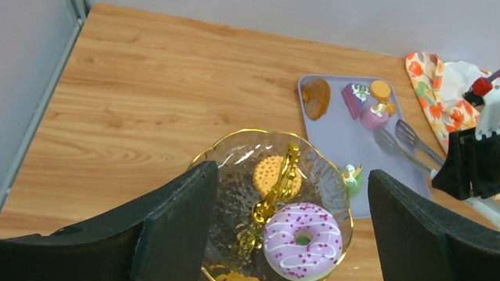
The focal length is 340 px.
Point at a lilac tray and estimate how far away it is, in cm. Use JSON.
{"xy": [338, 135], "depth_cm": 66.2}
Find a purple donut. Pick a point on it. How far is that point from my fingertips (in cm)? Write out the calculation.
Where the fingertips would meet: pixel (292, 174), depth ≈ 14.9 cm
Purple donut: pixel (303, 240), depth ≈ 28.1 cm
Ahead = object depth - fingertip depth = 28.1 - 14.9 = 13.2 cm
Right of the fingertips ≈ 0.8 cm
Down from the fingertips ≈ 7.1 cm
Distance = √(ahead² + right² + down²) = √(13.2² + 0.8² + 7.1²) = 15.0 cm
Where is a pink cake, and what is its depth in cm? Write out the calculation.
Location: (375, 114)
Edge pixels: (361, 123), (388, 112)
Size in the image = √((388 - 361)² + (123 - 112)²) = 29 px
True size ≈ 5.9 cm
Depth = focal length · true size / size in the image = 340 · 5.9 / 29 = 69.2 cm
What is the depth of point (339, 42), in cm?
78.3
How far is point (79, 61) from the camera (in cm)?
60.7
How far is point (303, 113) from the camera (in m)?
0.665
